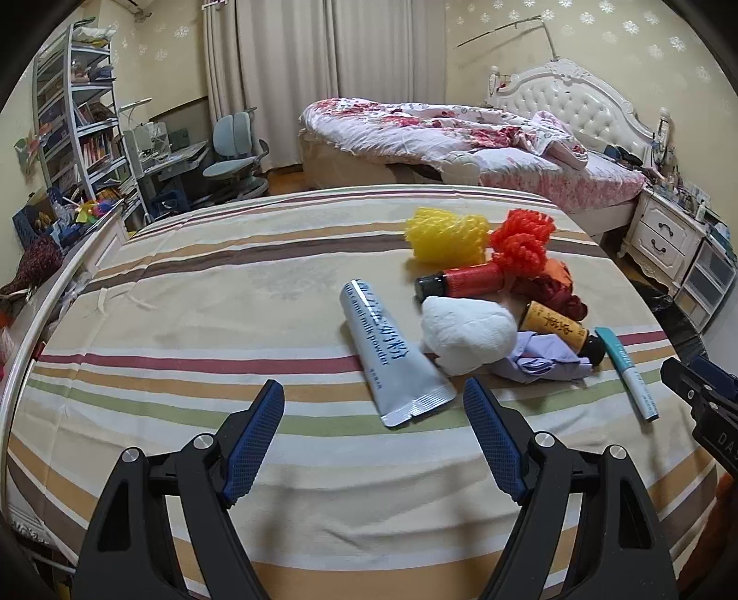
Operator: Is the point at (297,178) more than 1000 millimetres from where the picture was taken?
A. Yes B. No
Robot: A
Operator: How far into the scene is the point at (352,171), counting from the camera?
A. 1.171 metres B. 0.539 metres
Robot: A
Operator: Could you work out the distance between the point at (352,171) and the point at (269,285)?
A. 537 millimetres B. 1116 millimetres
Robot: B
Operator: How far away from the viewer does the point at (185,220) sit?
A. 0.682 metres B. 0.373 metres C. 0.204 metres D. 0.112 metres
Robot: B
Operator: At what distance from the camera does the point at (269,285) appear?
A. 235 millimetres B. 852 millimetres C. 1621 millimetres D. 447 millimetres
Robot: A
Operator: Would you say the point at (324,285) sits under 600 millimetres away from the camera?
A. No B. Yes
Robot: B
